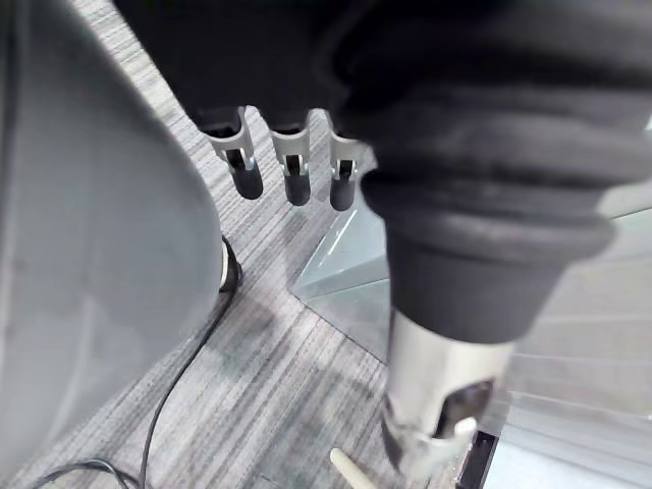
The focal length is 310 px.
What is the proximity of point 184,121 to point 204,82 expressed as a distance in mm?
597

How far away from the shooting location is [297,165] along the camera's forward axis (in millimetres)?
160

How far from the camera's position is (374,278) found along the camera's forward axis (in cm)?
31.1

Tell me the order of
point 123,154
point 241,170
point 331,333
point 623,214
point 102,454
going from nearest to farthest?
point 123,154 → point 623,214 → point 241,170 → point 102,454 → point 331,333

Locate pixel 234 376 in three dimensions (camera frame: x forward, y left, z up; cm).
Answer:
(51.7, 16.7, -20.6)

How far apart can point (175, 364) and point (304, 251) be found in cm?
29.0

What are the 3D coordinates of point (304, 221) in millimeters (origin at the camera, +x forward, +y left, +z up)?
(622, 62, 65)

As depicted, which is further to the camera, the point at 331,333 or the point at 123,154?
the point at 331,333

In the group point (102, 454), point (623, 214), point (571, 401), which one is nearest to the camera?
point (623, 214)

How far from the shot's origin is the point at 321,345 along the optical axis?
58.3 cm

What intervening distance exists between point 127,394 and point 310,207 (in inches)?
17.19

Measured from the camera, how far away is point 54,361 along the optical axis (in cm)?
8.7

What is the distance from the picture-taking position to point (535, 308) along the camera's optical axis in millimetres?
70

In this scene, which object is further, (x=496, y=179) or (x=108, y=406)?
(x=108, y=406)

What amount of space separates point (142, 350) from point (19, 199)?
0.072m

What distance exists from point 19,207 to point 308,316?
1.736 feet

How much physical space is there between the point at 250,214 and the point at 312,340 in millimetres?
266

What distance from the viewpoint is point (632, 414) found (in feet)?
0.703

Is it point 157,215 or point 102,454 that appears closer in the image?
point 157,215

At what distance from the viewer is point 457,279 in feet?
0.216

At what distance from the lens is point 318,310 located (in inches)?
21.90

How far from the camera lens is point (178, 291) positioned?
0.131m

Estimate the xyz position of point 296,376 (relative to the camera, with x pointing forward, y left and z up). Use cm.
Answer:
(55.4, 6.8, -22.1)
